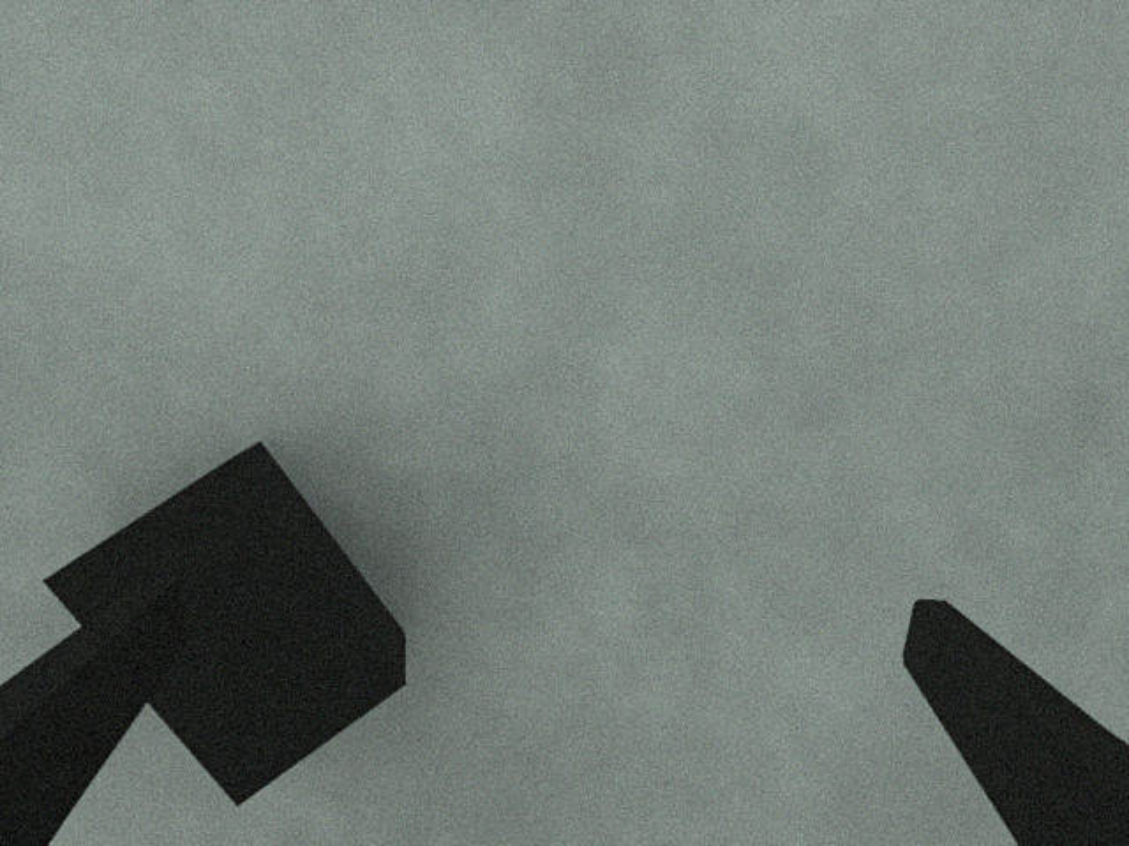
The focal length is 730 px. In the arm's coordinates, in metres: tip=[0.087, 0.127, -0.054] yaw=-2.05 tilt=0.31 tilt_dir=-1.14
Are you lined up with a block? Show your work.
Block: pixel (249, 621)
Spot straight below the gripper: (509, 549)
Error right in the picture ≈ -0.046 m
Error up in the picture ≈ -0.005 m
Picture right, in the arm's axes = (cos(yaw), sin(yaw)) = (cos(-2.05), sin(-2.05)) = (-0.461, -0.887)
Picture up, in the arm's axes = (-sin(yaw), cos(yaw)) = (0.887, -0.461)
Move = error right × picture right + error up × picture up = -0.046 × (-0.461, -0.887) + (-0.005) × (0.887, -0.461) = (0.017, 0.043) m
New position = tip + move = (0.087, 0.127) + (0.017, 0.043) = (0.104, 0.170) m
Distance to move = √(0.017² + 0.043²) = 0.046 m
Lined up (within 0.02 m)? 0.046 ≥ 0.02, so no
